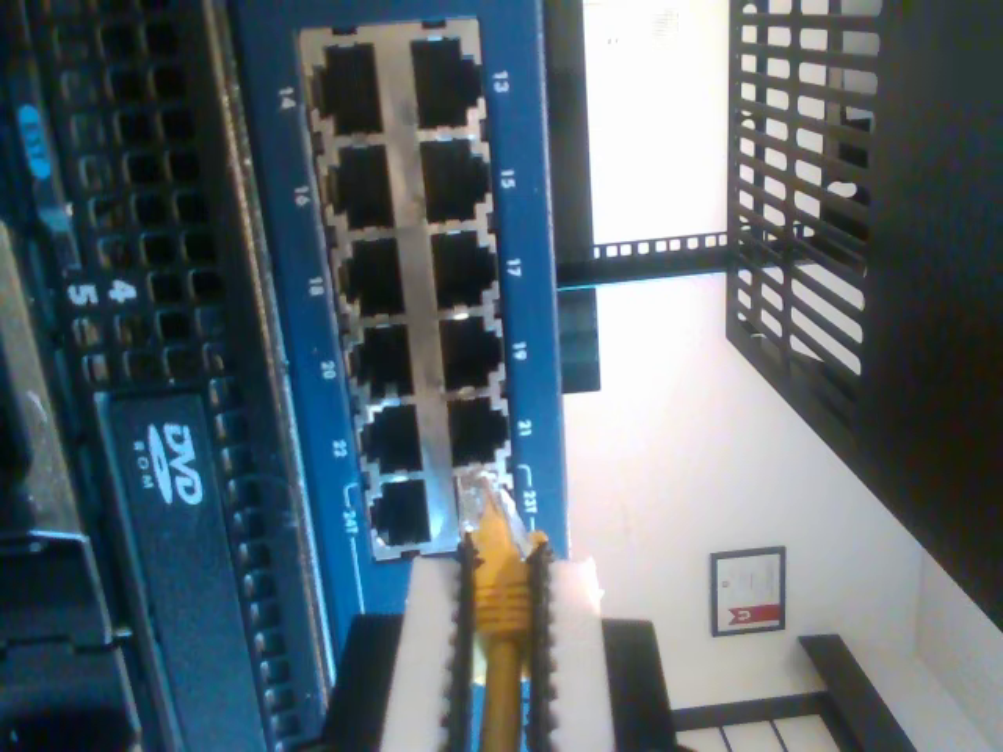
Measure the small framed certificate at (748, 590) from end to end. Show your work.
Actual size ≈ 28.6 cm
Opposite edges: (712, 592), (785, 590)
Apparent size = sqrt((785 - 712)^2 + (592 - 590)^2) = 73 px
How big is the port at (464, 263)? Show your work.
Actual size ≈ 1.2 cm
Opposite edges: (461, 232), (468, 304)
Apparent size = sqrt((468 - 461)^2 + (304 - 232)^2) = 72 px
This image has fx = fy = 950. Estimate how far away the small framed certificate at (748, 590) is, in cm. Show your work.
Depth = focal length * actual size / apparent size = 950 * 28.6 / 73 = 372.2 cm
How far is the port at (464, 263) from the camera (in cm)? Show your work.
Depth = focal length * actual size / apparent size = 950 * 1.2 / 72 = 15.8 cm
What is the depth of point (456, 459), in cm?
16.5
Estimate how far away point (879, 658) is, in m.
3.866
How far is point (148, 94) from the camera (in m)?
0.130
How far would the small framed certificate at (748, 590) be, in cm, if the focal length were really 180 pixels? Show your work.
Depth = focal length * actual size / apparent size = 180 * 28.6 / 73 = 70.5 cm
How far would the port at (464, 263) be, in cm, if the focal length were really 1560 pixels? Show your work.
Depth = focal length * actual size / apparent size = 1560 * 1.2 / 72 = 26.0 cm
